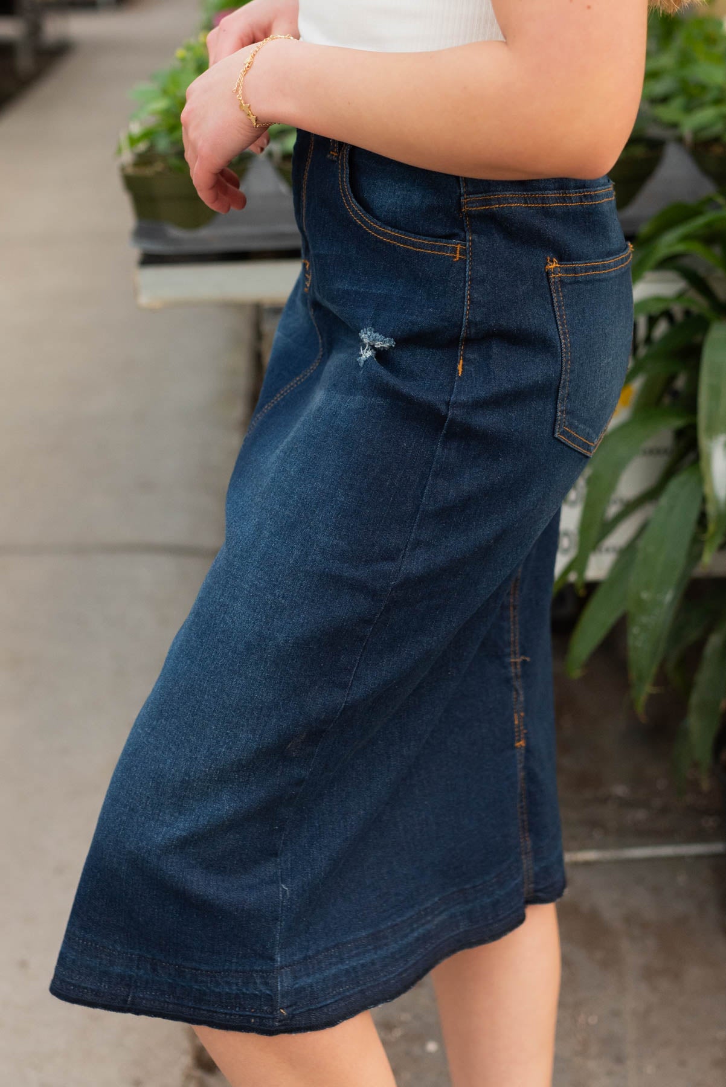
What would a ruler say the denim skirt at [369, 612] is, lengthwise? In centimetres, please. roughly 64.4 cm
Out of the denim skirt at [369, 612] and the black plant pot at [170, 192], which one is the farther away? the black plant pot
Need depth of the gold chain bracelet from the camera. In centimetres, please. roughly 111.9 cm
